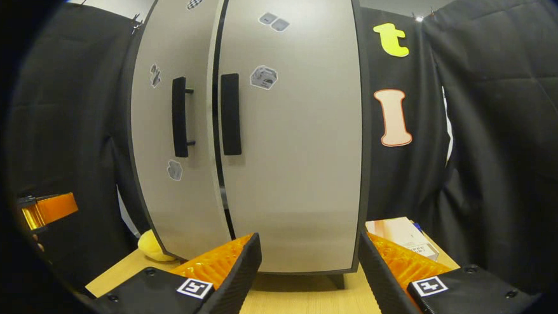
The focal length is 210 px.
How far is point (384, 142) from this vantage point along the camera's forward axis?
826 mm

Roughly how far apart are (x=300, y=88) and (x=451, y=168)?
3.224 feet

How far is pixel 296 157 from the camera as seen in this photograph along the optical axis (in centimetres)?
32.4

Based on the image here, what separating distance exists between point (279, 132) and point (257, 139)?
37 mm

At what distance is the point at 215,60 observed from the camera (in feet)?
0.938

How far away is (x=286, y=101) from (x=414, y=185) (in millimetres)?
874

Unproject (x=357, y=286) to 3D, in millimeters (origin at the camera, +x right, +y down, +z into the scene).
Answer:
(201, 422, 427)

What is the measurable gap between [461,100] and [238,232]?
1.061m

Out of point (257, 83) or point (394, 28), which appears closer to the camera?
point (257, 83)

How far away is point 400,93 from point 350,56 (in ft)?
2.375

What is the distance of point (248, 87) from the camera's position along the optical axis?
295 millimetres

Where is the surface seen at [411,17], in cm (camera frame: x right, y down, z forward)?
(82.2, -105.3, 79.8)

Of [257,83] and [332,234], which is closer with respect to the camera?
[257,83]

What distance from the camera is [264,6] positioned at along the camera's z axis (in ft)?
0.877

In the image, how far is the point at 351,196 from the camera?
1.136 feet

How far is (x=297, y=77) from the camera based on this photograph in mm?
295

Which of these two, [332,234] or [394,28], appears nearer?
[332,234]

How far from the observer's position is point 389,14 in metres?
0.809

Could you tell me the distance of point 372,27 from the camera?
81.4cm

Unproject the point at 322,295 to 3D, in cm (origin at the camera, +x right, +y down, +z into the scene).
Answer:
(9.8, 43.0, 41.7)

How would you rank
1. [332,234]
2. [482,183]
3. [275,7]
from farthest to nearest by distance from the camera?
[482,183]
[332,234]
[275,7]

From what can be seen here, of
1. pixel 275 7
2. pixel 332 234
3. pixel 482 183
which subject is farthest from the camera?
pixel 482 183

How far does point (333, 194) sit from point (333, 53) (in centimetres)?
28.0
